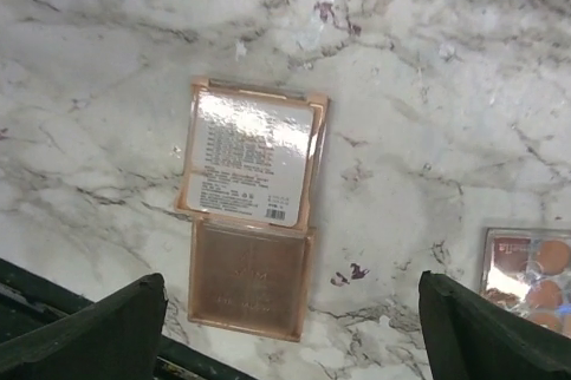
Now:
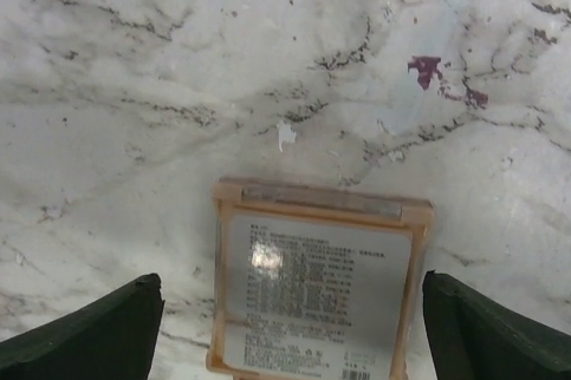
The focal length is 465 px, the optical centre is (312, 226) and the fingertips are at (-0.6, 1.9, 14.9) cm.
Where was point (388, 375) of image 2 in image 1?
[297, 213]
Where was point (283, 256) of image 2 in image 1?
[231, 123]
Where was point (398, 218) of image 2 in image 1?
[305, 99]
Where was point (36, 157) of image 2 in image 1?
[76, 62]
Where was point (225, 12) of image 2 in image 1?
out of view
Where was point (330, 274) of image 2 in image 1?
[261, 136]
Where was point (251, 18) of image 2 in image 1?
out of view
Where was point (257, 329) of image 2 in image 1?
[211, 178]
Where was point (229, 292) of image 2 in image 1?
[195, 149]
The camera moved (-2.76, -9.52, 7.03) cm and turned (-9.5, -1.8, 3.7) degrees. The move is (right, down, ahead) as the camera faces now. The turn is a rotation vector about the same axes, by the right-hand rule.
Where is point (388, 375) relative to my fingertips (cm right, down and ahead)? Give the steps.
Match in image 1: (297, 213)
Lens distortion: small
With the camera's turn undone = (297, 213) rotated by (9.5, 1.8, -3.7) degrees = (308, 135)
Shift in y = 135 − 375 = -240 px
Pixels from centre = 135 − 226 = -91 px
Depth = (focal length × move down − pixels from centre × move ahead) / shift = (465 × (-9.52) − (-91) × 7.03) / (-240) = (-4426.8 − (-639.73)) / (-240) = -3787.07 / (-240) = 15.8 cm
Right of the camera = (x − centre x) × depth / focal length = (388 − 312) × 15.8 / 465 = 2.6 cm
Down from the camera = (y − centre y) × depth / focal length = (375 − 226) × 15.8 / 465 = 5.1 cm
From the fingertips = (right, down, depth) − fingertips = (2.6, 5.1, 15.8) − (-0.6, 1.9, 14.9) = (3.2, 3.2, 0.9) cm
If I closed now, would that point be between the fingertips? no
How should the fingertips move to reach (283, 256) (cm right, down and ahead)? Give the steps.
Match in image 1: (231, 123)
Lens distortion: small
With the camera's turn undone = (231, 123) rotated by (9.5, 1.8, -3.7) degrees = (233, 44)
Shift in y = 44 − 256 = -212 px
Pixels from centre = 44 − 226 = -182 px
Depth = (focal length × move down − pixels from centre × move ahead) / shift = (465 × (-9.52) − (-182) × 7.03) / (-212) = (-4426.8 − (-1279.46)) / (-212) = -3147.34 / (-212) = 14.8 cm
Right of the camera = (x − centre x) × depth / focal length = (283 − 312) × 14.8 / 465 = -0.9 cm
Down from the camera = (y − centre y) × depth / focal length = (256 − 226) × 14.8 / 465 = 1.0 cm
From the fingertips = (right, down, depth) − fingertips = (-0.9, 1.0, 14.8) − (-0.6, 1.9, 14.9) = (-0.3, -0.9, -0.1) cm
If I closed now, would that point be between the fingertips? maybe
